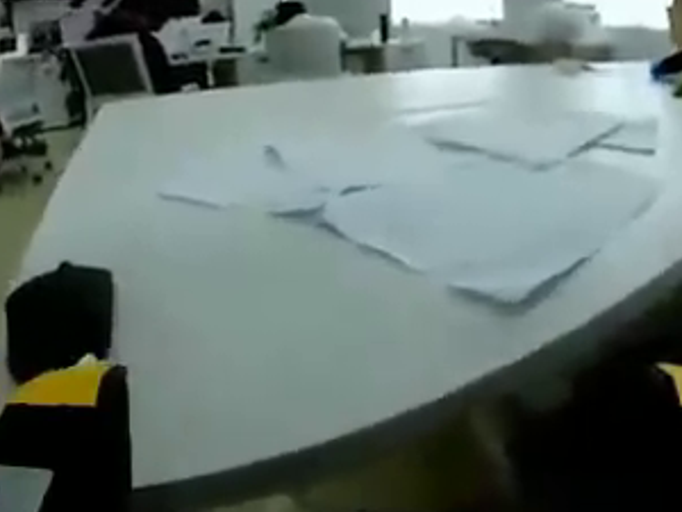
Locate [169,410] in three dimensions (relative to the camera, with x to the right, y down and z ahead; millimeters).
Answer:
(-76, 72, 197)

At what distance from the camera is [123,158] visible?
1.897 ft

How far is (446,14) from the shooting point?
391.8 centimetres

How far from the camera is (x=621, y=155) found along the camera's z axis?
0.49m

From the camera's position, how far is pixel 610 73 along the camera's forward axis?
1.28 m

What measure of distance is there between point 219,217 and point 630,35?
2922 millimetres

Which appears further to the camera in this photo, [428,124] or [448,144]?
[428,124]

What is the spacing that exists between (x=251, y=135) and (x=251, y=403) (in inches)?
20.65

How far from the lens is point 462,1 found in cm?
366.4

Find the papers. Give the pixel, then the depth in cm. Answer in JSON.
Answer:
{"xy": [471, 205], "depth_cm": 39.0}

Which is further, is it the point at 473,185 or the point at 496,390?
the point at 473,185

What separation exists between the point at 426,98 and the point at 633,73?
0.93 metres

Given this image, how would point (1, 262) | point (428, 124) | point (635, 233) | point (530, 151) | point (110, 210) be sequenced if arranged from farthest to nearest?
1. point (1, 262)
2. point (428, 124)
3. point (530, 151)
4. point (110, 210)
5. point (635, 233)

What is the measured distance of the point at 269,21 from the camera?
332.9 cm

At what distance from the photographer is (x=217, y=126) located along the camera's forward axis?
0.74m

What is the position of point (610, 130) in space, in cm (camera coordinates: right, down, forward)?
(38.8, -16.5, 59.6)

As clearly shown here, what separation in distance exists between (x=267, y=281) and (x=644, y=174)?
0.40 metres

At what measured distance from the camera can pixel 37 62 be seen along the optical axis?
300.6 centimetres
